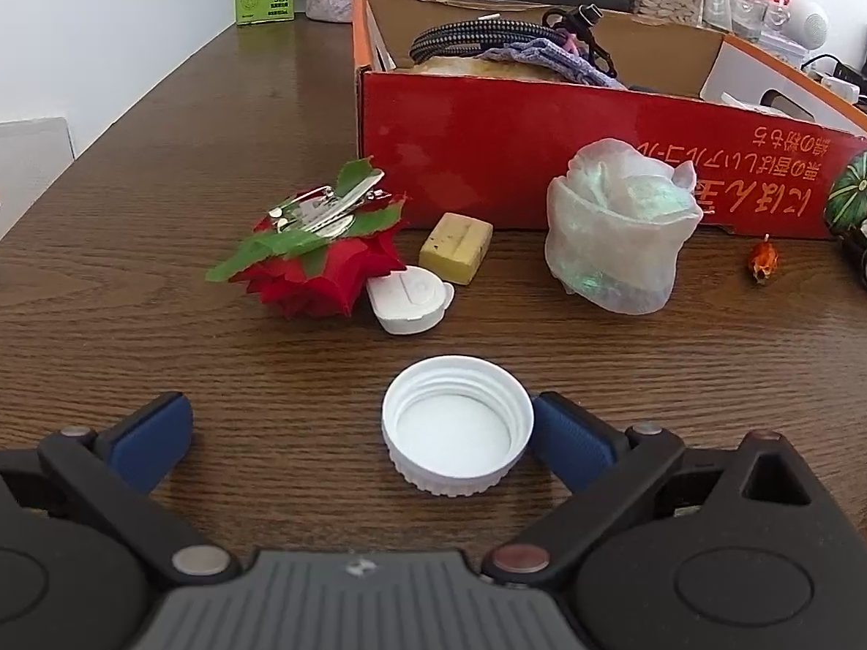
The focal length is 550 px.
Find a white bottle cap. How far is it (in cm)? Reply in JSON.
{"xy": [459, 418], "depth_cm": 14.4}
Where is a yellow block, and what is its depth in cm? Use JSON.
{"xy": [454, 250], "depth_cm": 20.8}
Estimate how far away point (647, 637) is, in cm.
4.2
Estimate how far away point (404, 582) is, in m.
0.06
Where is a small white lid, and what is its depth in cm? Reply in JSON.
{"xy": [410, 300], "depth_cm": 18.6}
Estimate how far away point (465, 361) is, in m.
0.16
